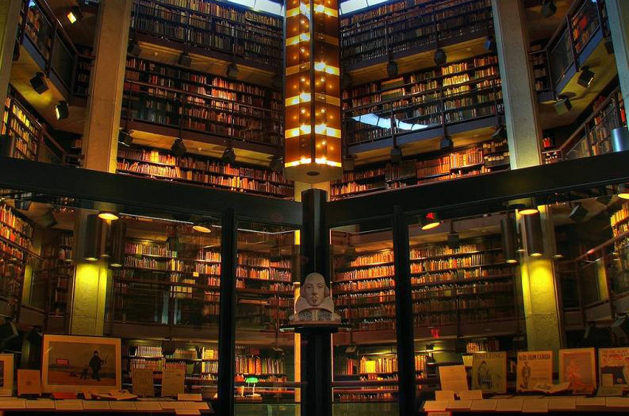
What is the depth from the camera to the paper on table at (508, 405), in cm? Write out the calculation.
Opposite edges: (496, 404), (522, 404)
Actual size across the view ≈ 15.8 cm
Size in pixels = 522 − 496 = 26 px
Focal length ≈ 600 px
Depth = focal length × actual size / size in pixels = 600 × 15.8 / 26 = 364.6 cm
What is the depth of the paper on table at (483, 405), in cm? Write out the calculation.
Opposite edges: (471, 405), (497, 405)
Actual size across the view ≈ 15.7 cm
Size in pixels = 497 − 471 = 26 px
Depth = focal length × actual size / size in pixels = 600 × 15.7 / 26 = 362.3 cm
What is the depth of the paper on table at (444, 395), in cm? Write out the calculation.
Opposite edges: (434, 395), (454, 395)
Actual size across the view ≈ 12.6 cm
Size in pixels = 454 − 434 = 20 px
Depth = focal length × actual size / size in pixels = 600 × 12.6 / 20 = 378.0 cm
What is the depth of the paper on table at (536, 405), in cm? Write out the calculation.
Opposite edges: (522, 405), (548, 405)
Actual size across the view ≈ 15.1 cm
Size in pixels = 548 − 522 = 26 px
Depth = focal length × actual size / size in pixels = 600 × 15.1 / 26 = 348.5 cm
